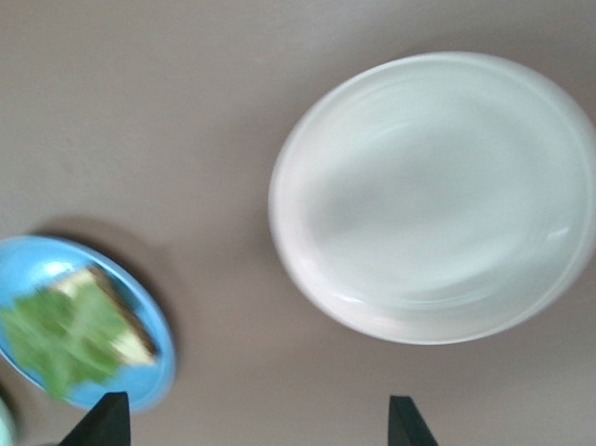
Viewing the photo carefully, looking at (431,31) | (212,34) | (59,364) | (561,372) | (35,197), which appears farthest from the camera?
(59,364)

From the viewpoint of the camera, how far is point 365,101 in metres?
0.272

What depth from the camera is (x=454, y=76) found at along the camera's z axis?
255mm

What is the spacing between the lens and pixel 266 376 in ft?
1.324

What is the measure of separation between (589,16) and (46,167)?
0.385m

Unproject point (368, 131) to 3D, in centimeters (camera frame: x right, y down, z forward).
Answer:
(4.5, -5.8, 28.4)

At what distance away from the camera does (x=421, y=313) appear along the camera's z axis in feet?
1.076

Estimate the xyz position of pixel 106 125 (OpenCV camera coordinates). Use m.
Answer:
(-0.143, -0.072, 0.329)

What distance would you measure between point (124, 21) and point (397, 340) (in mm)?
293

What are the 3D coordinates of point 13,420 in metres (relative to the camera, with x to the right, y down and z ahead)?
(-0.349, 0.242, 0.519)

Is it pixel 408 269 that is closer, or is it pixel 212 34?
pixel 212 34

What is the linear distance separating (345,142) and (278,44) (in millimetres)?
74

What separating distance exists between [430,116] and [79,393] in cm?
42.4

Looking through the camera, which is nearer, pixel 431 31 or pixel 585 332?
pixel 431 31

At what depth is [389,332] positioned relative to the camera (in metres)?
0.329

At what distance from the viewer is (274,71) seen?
0.288 metres

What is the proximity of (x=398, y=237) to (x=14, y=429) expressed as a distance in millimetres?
544

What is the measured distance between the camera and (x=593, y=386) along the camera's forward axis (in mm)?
338

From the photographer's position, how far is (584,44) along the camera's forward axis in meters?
0.248

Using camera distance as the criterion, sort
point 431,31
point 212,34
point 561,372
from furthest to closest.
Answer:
point 561,372, point 212,34, point 431,31

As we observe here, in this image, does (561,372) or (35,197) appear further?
(35,197)

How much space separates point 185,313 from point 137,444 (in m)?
0.219

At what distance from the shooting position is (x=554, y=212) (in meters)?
0.277
